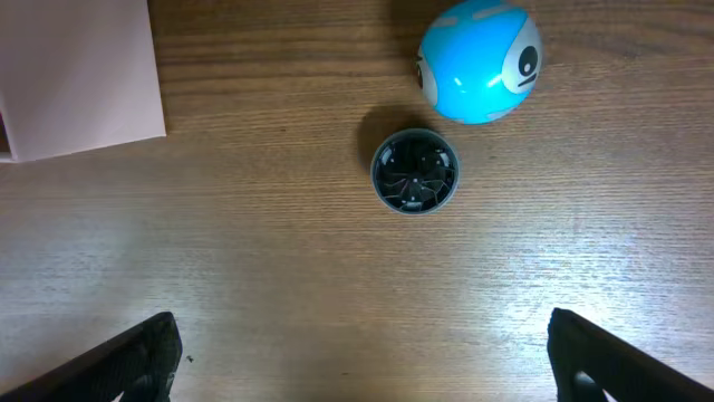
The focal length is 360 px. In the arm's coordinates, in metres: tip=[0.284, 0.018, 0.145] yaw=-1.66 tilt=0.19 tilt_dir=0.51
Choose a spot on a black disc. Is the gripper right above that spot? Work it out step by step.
Black disc: pixel (415, 163)
Going straight down, the gripper lands at: (377, 198)
Offset right in the picture ≈ 0.022 m
Offset up in the picture ≈ 0.023 m
Picture right, in the arm's axes = (cos(yaw), sin(yaw)) = (cos(-1.66), sin(-1.66)) = (-0.089, -0.996)
Picture up, in the arm's axes = (-sin(yaw), cos(yaw)) = (0.996, -0.089)
Move = offset right × picture right + offset up × picture up = 0.022 × (-0.089, -0.996) + 0.023 × (0.996, -0.089) = (0.021, -0.024) m
Goal = tip + move = (0.284, 0.018) + (0.021, -0.024) = (0.305, -0.006) m
Length of the move = √(0.021² + (-0.024)²) = 0.032 m
Lined up (within 0.02 m)? 0.032 ≥ 0.02, so no
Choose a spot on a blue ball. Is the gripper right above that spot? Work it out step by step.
Blue ball: pixel (480, 60)
Going straight down, the gripper lands at: (377, 198)
Offset right in the picture ≈ 0.046 m
Offset up in the picture ≈ 0.076 m
Picture right, in the arm's axes = (cos(yaw), sin(yaw)) = (cos(-1.66), sin(-1.66)) = (-0.089, -0.996)
Picture up, in the arm's axes = (-sin(yaw), cos(yaw)) = (0.996, -0.089)
Move = offset right × picture right + offset up × picture up = 0.046 × (-0.089, -0.996) + 0.076 × (0.996, -0.089) = (0.072, -0.053) m
Goal = tip + move = (0.284, 0.018) + (0.072, -0.053) = (0.356, -0.035) m
Length of the move = √(0.072² + (-0.053)²) = 0.089 m
Lined up (within 0.02 m)? 0.089 ≥ 0.02, so no
